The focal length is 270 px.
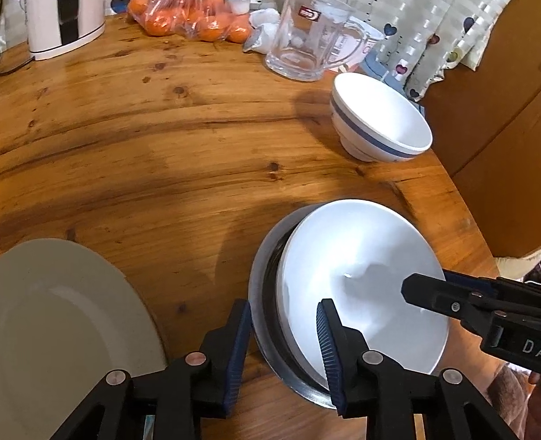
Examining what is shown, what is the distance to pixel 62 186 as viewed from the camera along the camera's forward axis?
170 millimetres

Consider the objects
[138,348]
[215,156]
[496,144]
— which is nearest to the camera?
[138,348]

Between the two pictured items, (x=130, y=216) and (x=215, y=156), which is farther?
(x=215, y=156)

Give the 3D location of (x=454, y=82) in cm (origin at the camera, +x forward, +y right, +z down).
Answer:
(71.6, 65.4, -51.8)

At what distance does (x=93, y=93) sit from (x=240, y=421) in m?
0.33

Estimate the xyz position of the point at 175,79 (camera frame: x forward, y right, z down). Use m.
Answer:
(0.263, -0.108, -0.161)

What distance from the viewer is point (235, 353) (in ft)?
0.26

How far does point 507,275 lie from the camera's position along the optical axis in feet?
2.14

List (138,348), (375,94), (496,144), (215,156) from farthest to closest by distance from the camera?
(496,144)
(375,94)
(215,156)
(138,348)

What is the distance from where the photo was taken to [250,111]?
0.856ft

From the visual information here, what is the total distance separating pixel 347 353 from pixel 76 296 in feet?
0.45

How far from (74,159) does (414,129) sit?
33.2cm

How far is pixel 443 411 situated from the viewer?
0.153 ft

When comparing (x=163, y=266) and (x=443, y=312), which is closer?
(x=443, y=312)

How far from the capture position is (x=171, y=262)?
16.8 centimetres

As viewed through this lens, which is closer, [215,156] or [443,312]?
[443,312]

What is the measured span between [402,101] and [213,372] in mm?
307

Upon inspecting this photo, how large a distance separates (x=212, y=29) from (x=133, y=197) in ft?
0.93

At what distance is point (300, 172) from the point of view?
0.773ft

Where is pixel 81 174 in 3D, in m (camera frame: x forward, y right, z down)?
(0.180, -0.155, -0.040)

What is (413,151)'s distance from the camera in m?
0.21

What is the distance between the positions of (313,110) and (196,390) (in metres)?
0.30

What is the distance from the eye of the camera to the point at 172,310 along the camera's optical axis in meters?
0.15
